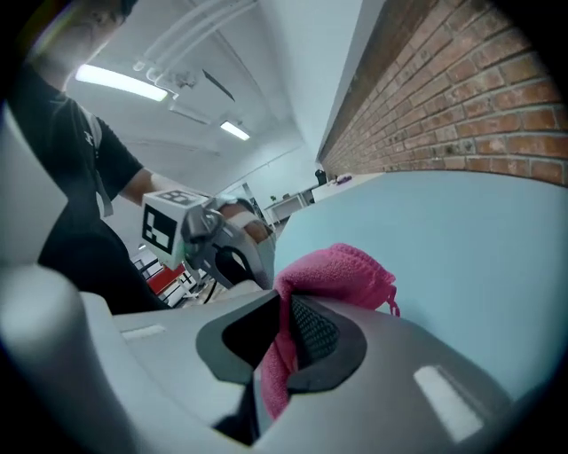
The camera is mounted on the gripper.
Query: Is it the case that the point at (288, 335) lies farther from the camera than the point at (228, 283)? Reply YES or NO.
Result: NO
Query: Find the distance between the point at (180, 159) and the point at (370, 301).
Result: roughly 4767 millimeters
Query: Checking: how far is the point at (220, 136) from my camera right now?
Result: roughly 3126 millimeters
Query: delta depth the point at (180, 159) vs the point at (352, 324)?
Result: roughly 3008 millimeters
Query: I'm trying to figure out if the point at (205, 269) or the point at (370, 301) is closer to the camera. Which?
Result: the point at (370, 301)
